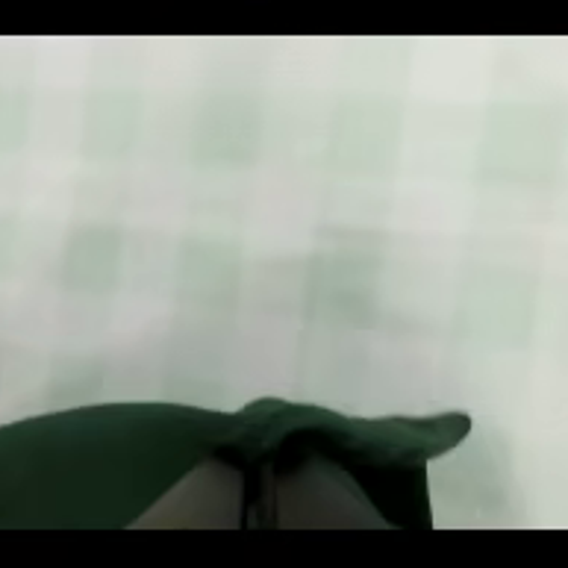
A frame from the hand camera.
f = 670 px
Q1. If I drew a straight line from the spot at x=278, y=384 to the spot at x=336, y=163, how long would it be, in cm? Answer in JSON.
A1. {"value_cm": 12}

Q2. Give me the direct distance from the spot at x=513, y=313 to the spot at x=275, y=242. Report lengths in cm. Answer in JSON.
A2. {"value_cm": 13}

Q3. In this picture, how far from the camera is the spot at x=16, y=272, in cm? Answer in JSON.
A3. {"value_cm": 42}

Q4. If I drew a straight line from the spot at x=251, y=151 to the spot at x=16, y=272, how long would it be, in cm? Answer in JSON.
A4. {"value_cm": 17}

